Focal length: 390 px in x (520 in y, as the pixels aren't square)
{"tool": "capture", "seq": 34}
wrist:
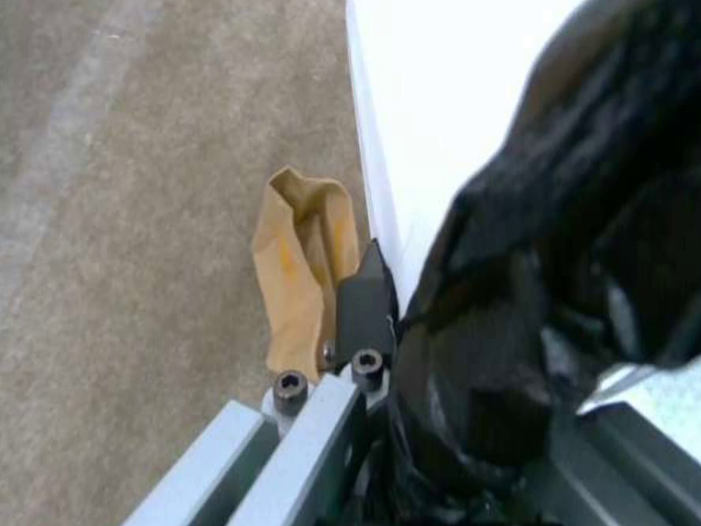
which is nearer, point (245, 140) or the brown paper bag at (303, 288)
The brown paper bag at (303, 288)

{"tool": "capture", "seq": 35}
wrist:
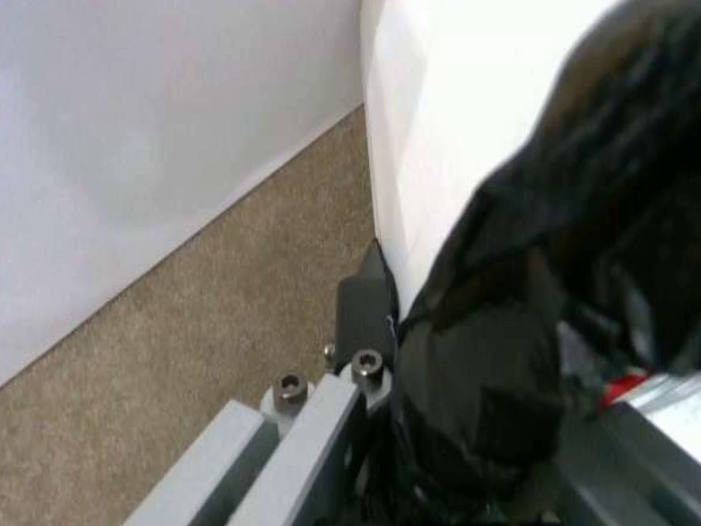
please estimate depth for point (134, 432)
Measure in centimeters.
30.7cm

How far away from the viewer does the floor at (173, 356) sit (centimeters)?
32.5cm

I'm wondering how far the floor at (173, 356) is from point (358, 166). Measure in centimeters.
21.6cm

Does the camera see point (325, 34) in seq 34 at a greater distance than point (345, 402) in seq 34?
Yep

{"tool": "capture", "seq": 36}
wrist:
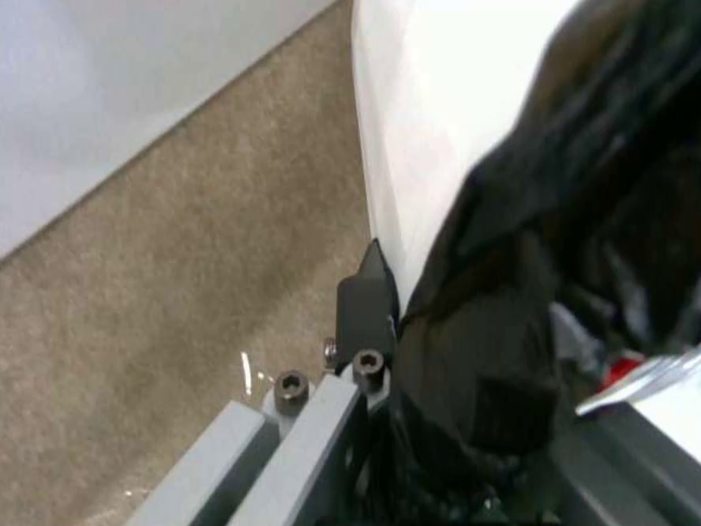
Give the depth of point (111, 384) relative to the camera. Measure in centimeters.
29.2cm

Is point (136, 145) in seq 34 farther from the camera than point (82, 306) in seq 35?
Yep

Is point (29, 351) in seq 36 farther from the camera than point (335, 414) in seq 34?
Yep

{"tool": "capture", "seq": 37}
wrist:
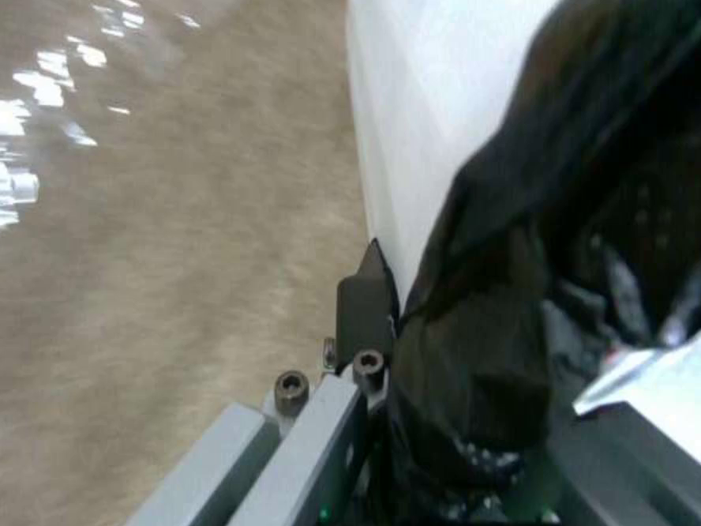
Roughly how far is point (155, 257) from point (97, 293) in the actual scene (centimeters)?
4.2cm

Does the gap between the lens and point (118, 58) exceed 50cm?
Nope

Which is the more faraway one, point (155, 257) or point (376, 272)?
Point (155, 257)

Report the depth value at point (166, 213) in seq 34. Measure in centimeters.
43.1cm

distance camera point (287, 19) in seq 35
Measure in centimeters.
21.9cm

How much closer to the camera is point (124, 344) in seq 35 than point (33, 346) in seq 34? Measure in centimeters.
5.0cm

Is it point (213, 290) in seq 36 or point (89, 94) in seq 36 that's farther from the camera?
Point (213, 290) in seq 36

